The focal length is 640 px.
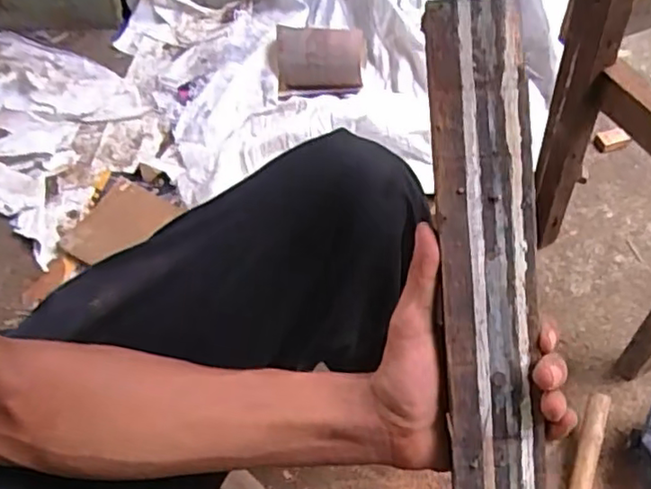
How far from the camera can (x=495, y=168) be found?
1.179ft

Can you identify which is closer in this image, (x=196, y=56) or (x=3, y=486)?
(x=3, y=486)

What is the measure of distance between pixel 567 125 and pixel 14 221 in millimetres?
944

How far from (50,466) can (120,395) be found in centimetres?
6.2

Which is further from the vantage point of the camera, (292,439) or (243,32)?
(243,32)

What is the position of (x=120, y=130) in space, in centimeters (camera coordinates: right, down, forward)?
(-39.9, -22.0, 134.0)

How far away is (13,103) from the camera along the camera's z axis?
138.3 centimetres

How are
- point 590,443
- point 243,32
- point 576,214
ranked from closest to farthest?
point 590,443 → point 576,214 → point 243,32

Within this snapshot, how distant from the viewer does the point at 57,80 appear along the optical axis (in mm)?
1426

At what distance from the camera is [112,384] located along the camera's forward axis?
0.411 m

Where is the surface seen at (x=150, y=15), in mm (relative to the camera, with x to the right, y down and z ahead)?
(-385, -508, 1540)

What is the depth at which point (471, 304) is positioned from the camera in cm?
35.9

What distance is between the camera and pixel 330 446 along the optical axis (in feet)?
1.266

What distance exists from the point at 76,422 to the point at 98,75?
1.179 metres

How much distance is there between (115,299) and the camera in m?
0.477

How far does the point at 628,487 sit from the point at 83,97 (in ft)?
4.059

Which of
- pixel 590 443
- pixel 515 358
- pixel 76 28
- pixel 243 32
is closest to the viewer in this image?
pixel 515 358

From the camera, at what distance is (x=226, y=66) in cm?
135.5

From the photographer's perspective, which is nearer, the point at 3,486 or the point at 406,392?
the point at 406,392

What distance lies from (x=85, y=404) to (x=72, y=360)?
0.115 feet

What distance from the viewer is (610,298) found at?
3.205 ft

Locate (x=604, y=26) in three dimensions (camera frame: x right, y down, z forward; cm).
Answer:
(32.7, -25.5, 73.8)

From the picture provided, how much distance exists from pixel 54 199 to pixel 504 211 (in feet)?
3.464
